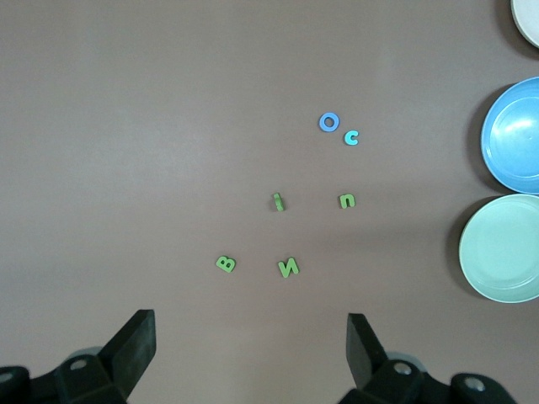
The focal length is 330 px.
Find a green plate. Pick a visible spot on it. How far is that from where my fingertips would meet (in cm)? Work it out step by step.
Where the fingertips would meet: pixel (251, 328), depth ~ 16.4 cm
Green plate: pixel (498, 252), depth ~ 59.9 cm
Ahead = object depth - fingertip depth = 59.9 - 16.4 = 43.5 cm
Right of the fingertips ~ 43.0 cm
Down from the fingertips ~ 2.4 cm
Straight-line distance = sqrt(ahead**2 + right**2 + down**2) = sqrt(43.5**2 + 43.0**2 + 2.4**2) = 61.2 cm
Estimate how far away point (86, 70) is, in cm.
57.2
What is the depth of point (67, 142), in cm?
58.7
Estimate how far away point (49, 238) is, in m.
0.608
